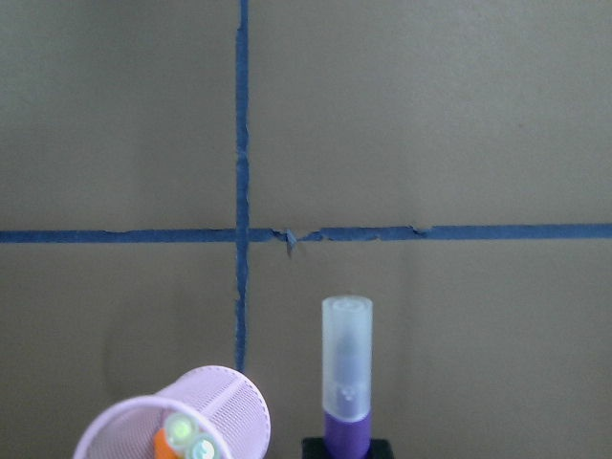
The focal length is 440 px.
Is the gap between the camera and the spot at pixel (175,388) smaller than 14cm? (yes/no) no
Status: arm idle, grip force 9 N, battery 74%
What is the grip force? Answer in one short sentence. The grip force is 9 N.
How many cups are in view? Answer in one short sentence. There is one cup in view.
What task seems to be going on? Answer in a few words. Putting a pen in a cup
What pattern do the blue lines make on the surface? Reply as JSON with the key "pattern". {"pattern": "cross"}
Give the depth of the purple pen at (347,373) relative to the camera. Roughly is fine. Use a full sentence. The purple pen at (347,373) is at a depth of 14cm.
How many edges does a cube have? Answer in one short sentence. A cube has twelve edges.
